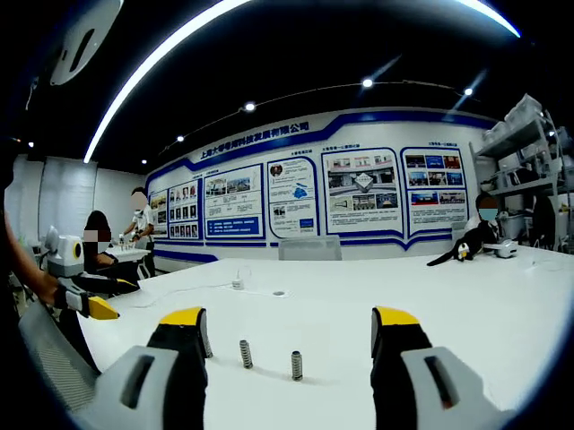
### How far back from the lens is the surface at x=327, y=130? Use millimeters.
about 2262 millimeters

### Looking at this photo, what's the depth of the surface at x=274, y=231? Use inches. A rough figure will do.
about 100 inches

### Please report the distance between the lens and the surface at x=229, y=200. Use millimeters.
about 2795 millimeters

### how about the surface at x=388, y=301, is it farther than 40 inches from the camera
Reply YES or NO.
NO

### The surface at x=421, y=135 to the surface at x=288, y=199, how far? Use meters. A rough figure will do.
about 2.02 meters

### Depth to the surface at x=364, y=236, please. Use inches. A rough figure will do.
about 84 inches

